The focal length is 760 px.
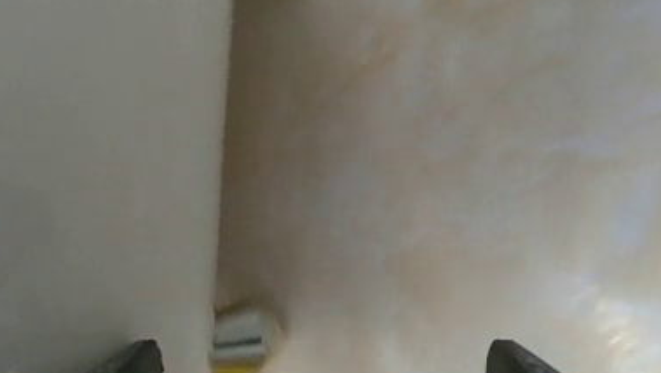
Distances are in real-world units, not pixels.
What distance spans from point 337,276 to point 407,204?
0.117 feet

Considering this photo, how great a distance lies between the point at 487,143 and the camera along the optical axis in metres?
0.217

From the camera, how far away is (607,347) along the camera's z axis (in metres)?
0.208

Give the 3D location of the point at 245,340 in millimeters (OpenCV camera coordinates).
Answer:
(-30, 54, 260)

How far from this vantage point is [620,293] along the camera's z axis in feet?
0.672

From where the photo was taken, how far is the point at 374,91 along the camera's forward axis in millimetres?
231

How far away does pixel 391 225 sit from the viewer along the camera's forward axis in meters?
0.235

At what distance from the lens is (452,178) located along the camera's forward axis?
0.733ft

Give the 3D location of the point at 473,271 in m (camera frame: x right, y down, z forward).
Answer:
(0.043, 0.026, 0.224)

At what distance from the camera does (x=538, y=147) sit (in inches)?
8.26

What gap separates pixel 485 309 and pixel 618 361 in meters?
0.040

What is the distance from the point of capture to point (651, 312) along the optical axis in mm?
201

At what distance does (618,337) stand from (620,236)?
1.14 inches

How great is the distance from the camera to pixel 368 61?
230 mm

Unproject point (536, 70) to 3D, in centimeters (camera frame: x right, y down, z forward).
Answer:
(5.6, -3.1, 20.7)

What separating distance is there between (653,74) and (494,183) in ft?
0.167
